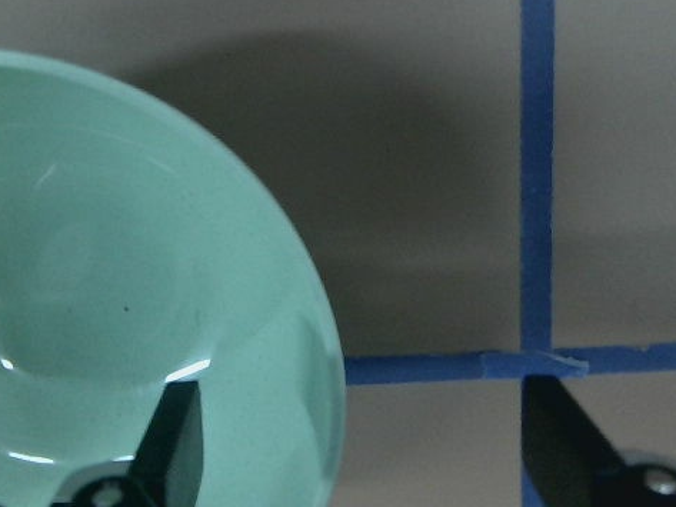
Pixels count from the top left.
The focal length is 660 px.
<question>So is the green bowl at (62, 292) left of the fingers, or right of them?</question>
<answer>left</answer>
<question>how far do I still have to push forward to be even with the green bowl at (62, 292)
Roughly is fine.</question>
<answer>0.04 meters</answer>
